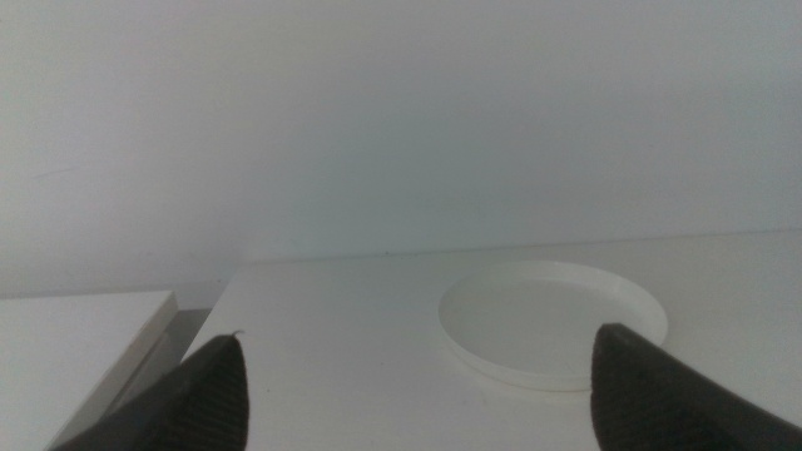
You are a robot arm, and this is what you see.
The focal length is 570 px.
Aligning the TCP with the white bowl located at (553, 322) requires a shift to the right.
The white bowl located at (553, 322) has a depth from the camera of 48.7 centimeters.
